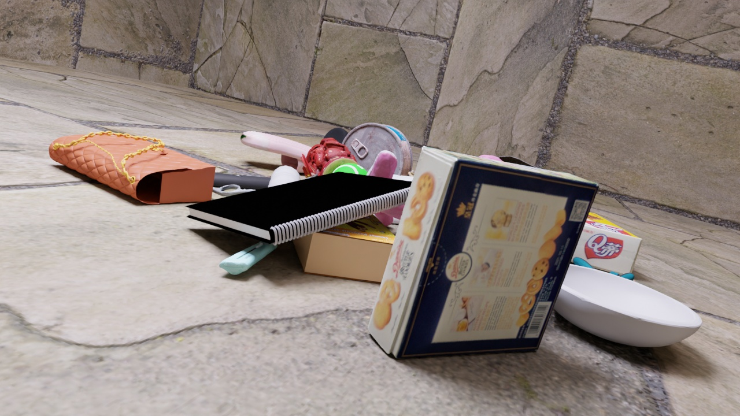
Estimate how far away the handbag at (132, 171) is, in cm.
64.1
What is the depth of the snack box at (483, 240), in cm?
39.0
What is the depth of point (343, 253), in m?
0.527
